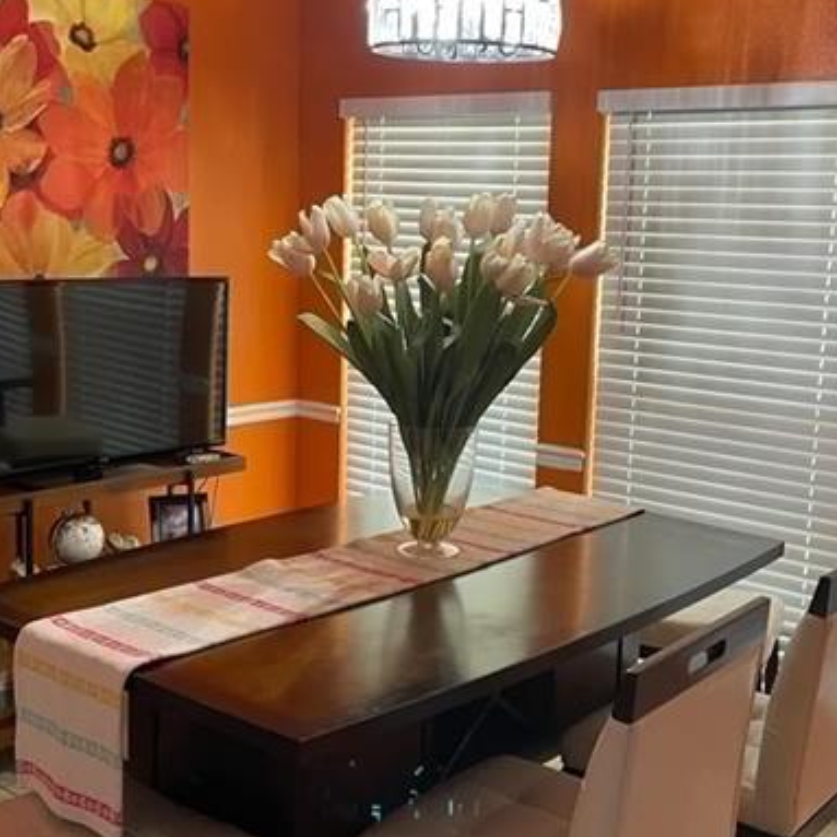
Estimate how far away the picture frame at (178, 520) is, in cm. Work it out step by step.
Edges: (149, 517), (208, 517)
Real size ≈ 19.8 cm
Size in pixels = 208 - 149 = 59 px
Focal length ≈ 1250 px
Depth = focal length × real size / size in pixels = 1250 × 19.8 / 59 = 419.5 cm
